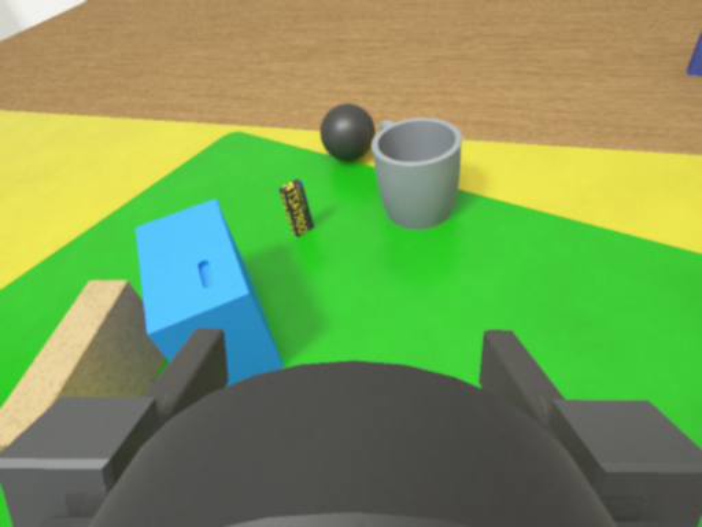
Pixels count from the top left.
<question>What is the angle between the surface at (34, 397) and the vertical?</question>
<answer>~90°</answer>
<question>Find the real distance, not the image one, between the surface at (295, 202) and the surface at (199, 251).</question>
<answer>~11.4 centimetres</answer>
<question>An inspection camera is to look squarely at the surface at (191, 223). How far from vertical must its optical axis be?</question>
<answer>~0°</answer>
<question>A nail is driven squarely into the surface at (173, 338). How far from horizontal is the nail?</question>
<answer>~0°</answer>
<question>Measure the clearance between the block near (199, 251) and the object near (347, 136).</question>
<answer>~15.2 centimetres</answer>
